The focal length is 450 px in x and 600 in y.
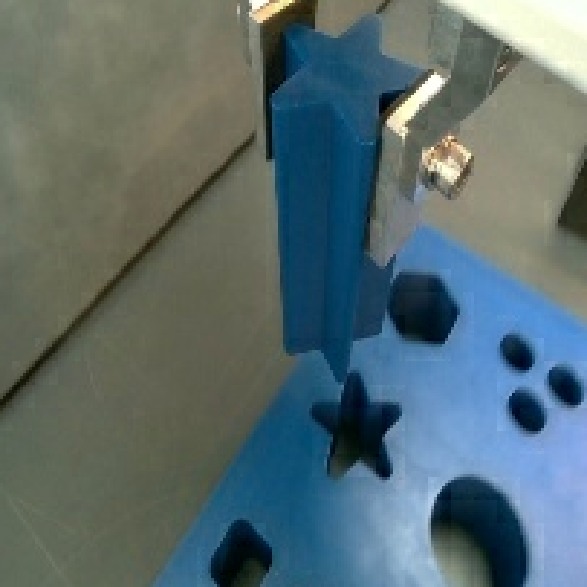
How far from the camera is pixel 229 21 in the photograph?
398 millimetres

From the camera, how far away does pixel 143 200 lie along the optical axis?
1.148 feet

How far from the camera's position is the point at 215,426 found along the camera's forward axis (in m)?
0.28

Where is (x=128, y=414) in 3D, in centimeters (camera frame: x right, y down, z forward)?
(-10.4, 5.8, 29.0)

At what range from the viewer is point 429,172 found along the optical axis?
0.11 m

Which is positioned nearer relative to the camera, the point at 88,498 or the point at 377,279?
the point at 377,279

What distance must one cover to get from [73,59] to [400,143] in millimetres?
298

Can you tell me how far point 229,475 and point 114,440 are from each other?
10.1 centimetres

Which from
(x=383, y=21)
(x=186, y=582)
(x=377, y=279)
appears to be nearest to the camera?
(x=377, y=279)

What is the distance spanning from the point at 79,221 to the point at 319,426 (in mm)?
208

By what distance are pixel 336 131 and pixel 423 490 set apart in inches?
5.81

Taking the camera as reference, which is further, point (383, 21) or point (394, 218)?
point (383, 21)

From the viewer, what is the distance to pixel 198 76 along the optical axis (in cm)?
38.0

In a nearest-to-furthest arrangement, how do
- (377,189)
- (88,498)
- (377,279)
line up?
(377,189) < (377,279) < (88,498)

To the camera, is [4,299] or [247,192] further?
[247,192]

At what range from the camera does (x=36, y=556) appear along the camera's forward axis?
0.25 m

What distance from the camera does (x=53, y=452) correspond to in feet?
0.92

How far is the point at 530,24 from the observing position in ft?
0.23

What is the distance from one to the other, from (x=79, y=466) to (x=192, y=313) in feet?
0.33

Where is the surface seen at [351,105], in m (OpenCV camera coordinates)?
(0.015, -0.037, 0.117)

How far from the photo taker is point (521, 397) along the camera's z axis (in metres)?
0.24

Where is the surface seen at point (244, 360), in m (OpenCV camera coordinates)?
(-0.033, 0.033, 0.306)

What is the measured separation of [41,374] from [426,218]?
0.29 metres
